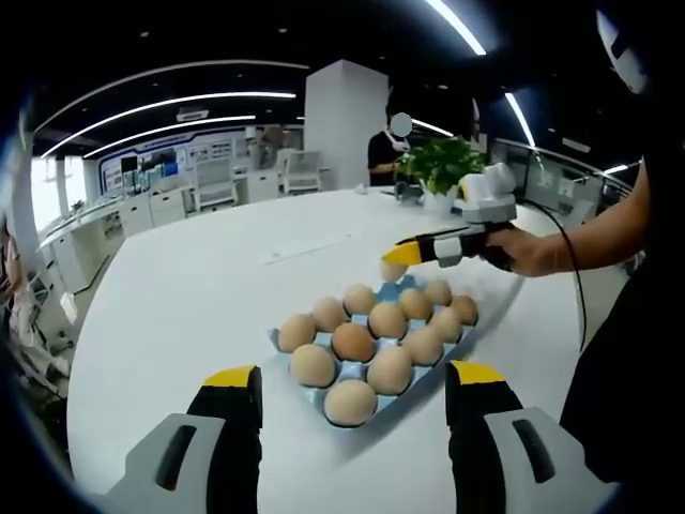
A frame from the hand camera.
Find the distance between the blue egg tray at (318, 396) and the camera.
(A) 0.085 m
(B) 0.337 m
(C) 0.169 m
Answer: C
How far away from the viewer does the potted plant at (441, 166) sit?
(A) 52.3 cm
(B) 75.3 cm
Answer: B
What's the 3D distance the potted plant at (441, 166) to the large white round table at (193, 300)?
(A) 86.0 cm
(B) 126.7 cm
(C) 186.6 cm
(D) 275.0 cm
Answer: A
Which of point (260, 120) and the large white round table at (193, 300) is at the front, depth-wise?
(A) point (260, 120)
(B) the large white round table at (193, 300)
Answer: B
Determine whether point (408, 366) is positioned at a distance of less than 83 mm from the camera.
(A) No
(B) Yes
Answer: A
